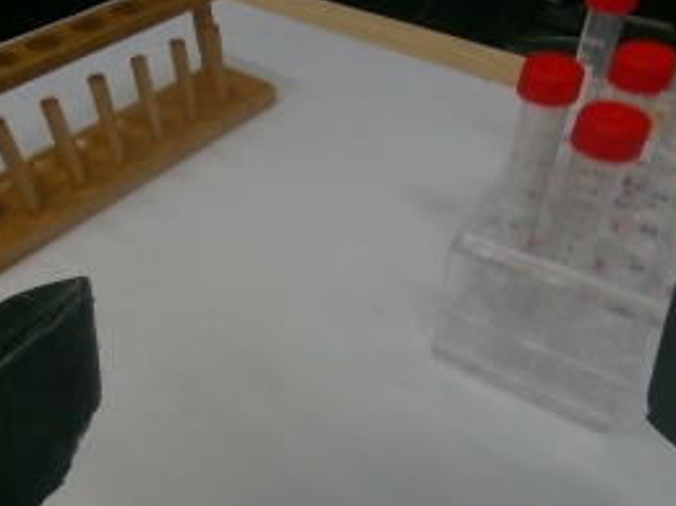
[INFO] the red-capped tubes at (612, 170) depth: 18 cm.
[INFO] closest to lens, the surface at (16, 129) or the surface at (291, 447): The surface at (291, 447).
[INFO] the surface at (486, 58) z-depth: 53 cm.
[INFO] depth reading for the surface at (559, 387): 24 cm.
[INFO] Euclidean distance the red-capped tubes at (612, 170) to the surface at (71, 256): 28 cm.
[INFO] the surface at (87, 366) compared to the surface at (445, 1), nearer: The surface at (87, 366).
